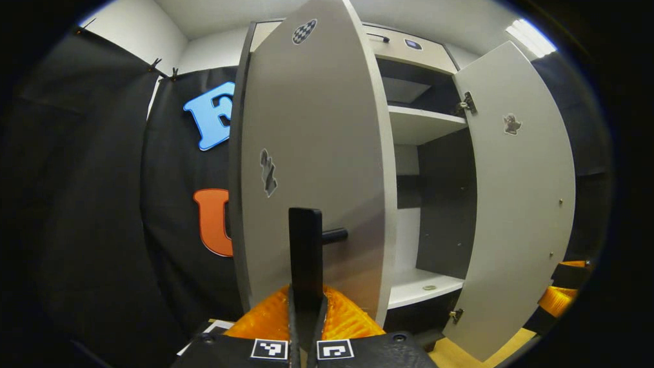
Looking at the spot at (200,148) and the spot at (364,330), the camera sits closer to the spot at (364,330).
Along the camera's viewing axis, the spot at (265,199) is 0.22m out.
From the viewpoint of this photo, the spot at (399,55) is 0.33m away.
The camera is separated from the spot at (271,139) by 0.21m.
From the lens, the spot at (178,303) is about 0.51m away.
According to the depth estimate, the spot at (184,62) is 0.65m from the camera.
